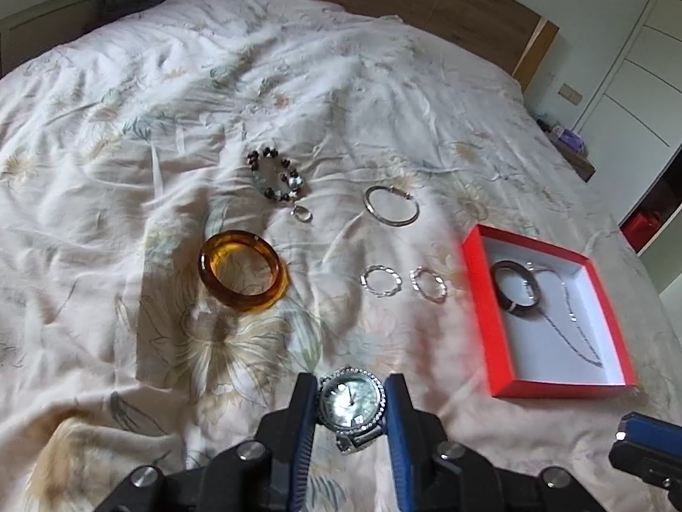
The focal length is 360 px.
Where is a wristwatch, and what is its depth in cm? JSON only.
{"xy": [351, 395], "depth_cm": 11.5}
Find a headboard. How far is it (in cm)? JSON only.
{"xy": [476, 7], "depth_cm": 128.8}
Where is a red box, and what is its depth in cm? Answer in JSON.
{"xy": [537, 364], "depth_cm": 34.6}
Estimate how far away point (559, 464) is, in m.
0.270
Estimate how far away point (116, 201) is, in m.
0.275
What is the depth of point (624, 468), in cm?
12.5
